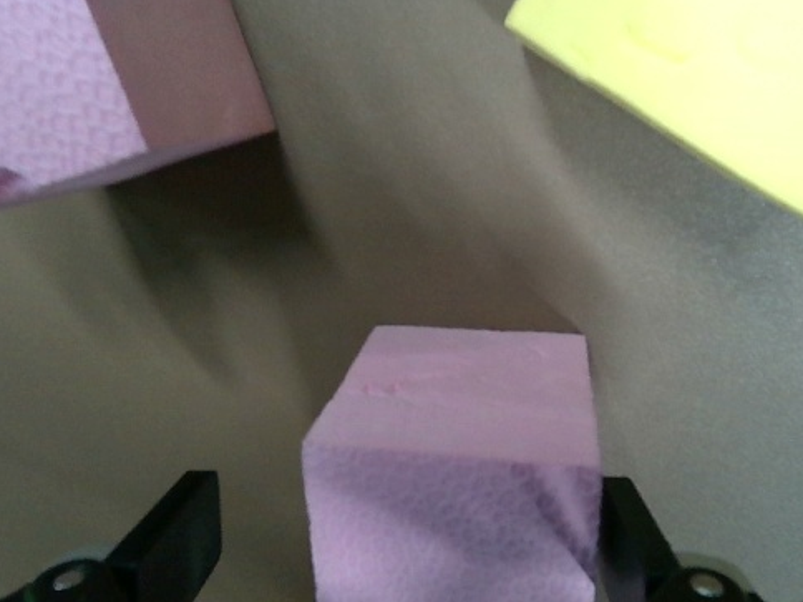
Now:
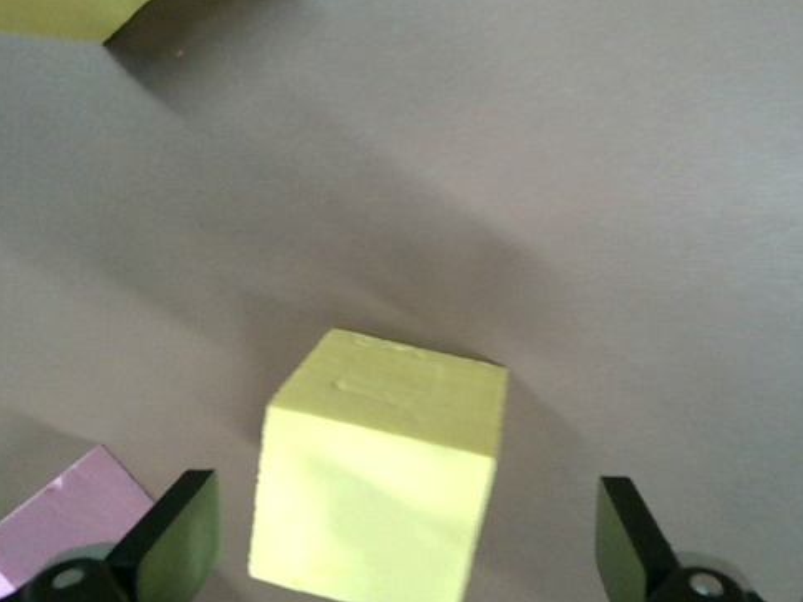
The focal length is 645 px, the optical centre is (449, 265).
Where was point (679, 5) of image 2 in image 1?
out of view
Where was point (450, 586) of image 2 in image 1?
out of view
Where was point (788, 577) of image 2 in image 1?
out of view
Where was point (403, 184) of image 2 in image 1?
out of view
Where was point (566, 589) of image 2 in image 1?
[786, 349]
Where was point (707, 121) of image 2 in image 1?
out of view
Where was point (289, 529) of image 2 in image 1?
out of view
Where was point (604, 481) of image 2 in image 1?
on the gripper
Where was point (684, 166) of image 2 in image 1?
out of view
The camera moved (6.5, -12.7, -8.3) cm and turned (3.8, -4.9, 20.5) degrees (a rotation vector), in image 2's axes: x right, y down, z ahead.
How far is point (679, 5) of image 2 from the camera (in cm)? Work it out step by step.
Match in image 1: out of view, so can't triangulate
Depth ~ 18.7 cm
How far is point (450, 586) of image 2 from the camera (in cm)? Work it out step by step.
Match in image 1: out of view, so can't triangulate
Depth ~ 18.1 cm
